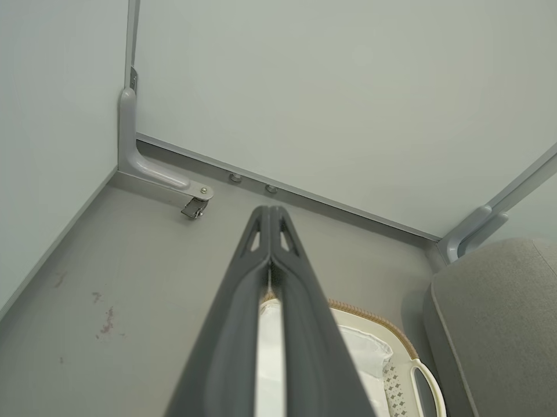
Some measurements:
Question: Is the point at x=13, y=386 or the point at x=161, y=262 the nearer one?
Answer: Between the point at x=13, y=386 and the point at x=161, y=262, the lens is nearest to the point at x=13, y=386.

Question: Compute the depth of the point at x=17, y=218 in camera coordinates. Roughly is fine.
Answer: The point at x=17, y=218 has a depth from the camera of 31 cm.

Question: What's the camera's distance to the point at x=35, y=22? Roughly is fine.
Answer: The estimated depth of the point at x=35, y=22 from the camera is 24 cm.

Question: What's the depth of the point at x=527, y=80 in this frame? Roughly is fine.
Answer: The distance from the camera to the point at x=527, y=80 is 57 cm.

Question: Compute the depth of the point at x=184, y=100 in camera coordinates. Roughly is fine.
Answer: The distance from the camera to the point at x=184, y=100 is 61 cm.

Question: Estimate how far from the lens the point at x=411, y=69 is. Roughly is fine.
Answer: The distance between the lens and the point at x=411, y=69 is 57 cm.

